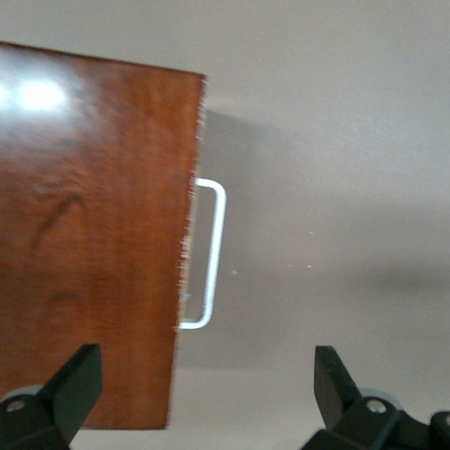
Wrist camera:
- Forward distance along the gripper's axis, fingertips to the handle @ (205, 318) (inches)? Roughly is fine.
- I'd say 16 in.
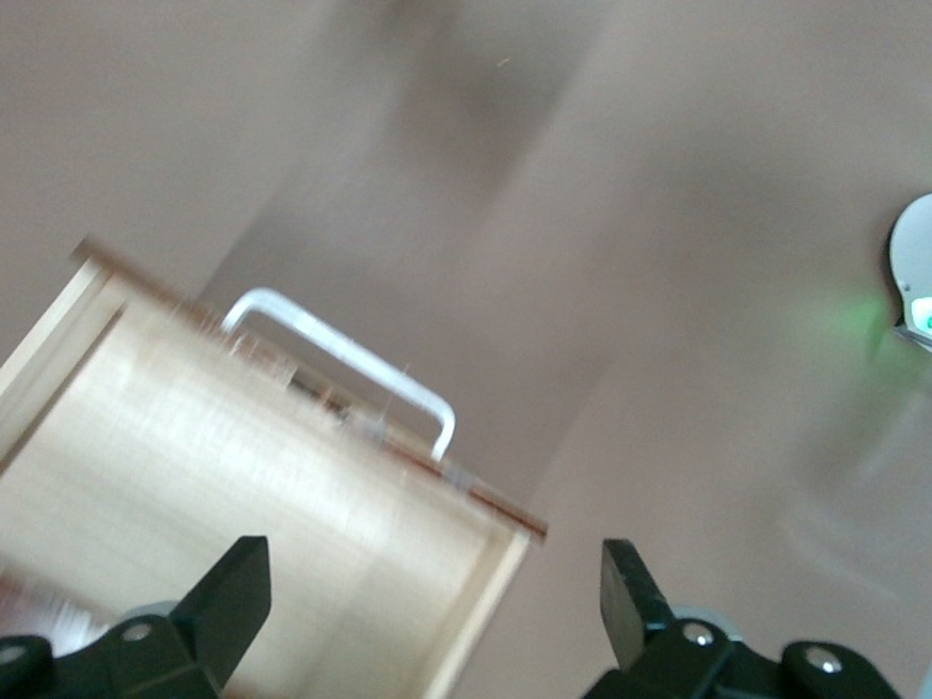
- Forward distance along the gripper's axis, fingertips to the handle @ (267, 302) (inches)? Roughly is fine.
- I'd say 14 in.
